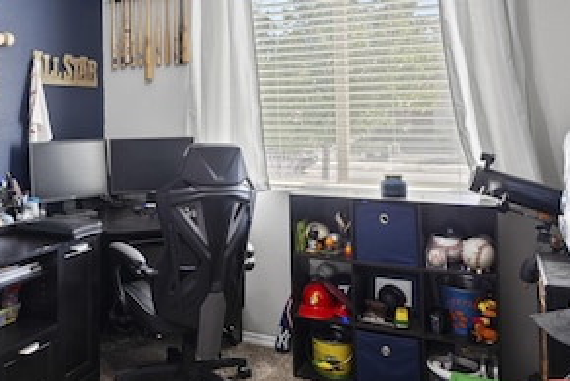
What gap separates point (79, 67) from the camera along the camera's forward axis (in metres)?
3.24

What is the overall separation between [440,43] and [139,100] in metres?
1.82

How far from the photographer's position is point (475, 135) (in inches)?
114

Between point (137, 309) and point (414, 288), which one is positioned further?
point (414, 288)

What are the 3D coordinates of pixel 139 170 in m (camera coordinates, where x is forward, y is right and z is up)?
(3.19, -0.88, 0.12)

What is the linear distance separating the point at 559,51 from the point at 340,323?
5.44ft

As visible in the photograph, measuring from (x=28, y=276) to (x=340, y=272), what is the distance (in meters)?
1.63

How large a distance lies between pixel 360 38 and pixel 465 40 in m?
0.54

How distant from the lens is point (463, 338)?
9.33ft

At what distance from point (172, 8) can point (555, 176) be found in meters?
2.25

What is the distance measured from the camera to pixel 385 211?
2.85 metres

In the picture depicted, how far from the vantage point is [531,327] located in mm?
2986

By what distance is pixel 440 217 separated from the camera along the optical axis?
300cm

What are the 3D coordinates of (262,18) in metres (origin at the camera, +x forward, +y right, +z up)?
(3.24, -0.14, 1.04)

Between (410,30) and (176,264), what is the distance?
5.75 ft

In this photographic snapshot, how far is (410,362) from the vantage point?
9.36 ft

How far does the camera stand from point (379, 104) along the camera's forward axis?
123 inches

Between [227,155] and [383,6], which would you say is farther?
[383,6]

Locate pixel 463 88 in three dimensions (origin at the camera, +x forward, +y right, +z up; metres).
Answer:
(2.88, 0.84, 0.52)

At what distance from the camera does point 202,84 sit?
327 centimetres

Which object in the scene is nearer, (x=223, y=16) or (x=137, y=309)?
(x=137, y=309)
